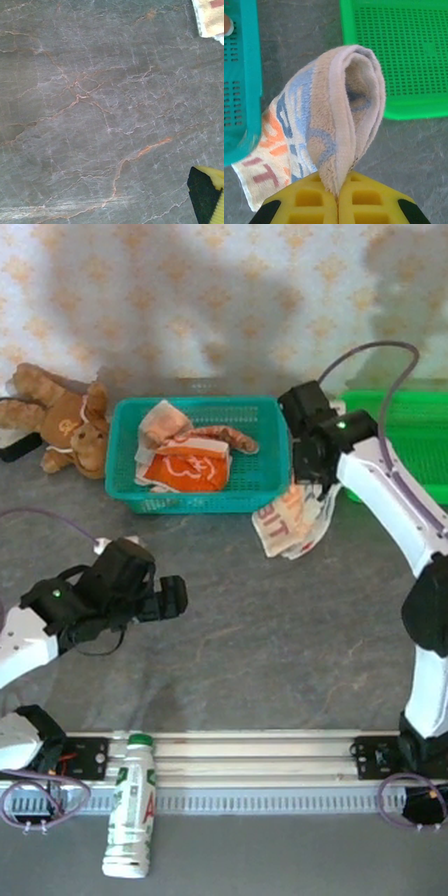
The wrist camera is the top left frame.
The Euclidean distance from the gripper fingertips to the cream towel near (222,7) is 0.305 meters.
